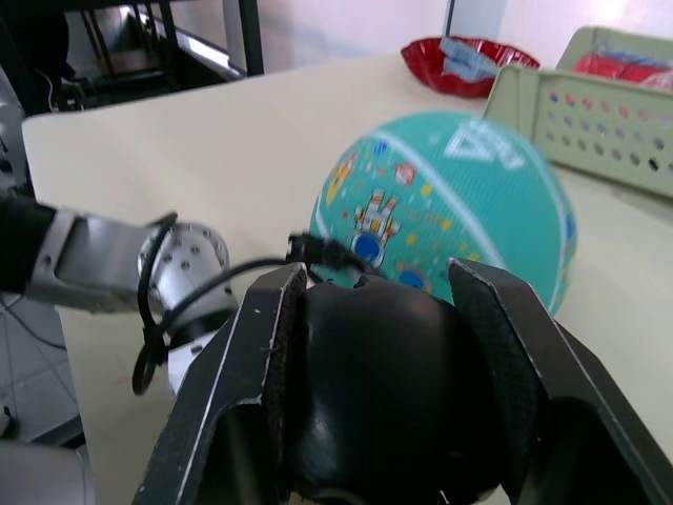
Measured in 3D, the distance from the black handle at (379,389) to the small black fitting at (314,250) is 16.0 cm.
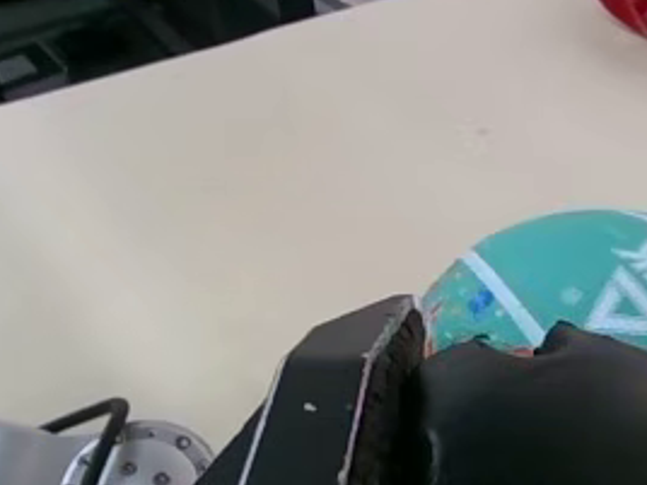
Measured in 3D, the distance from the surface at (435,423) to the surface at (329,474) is 1.5 cm.
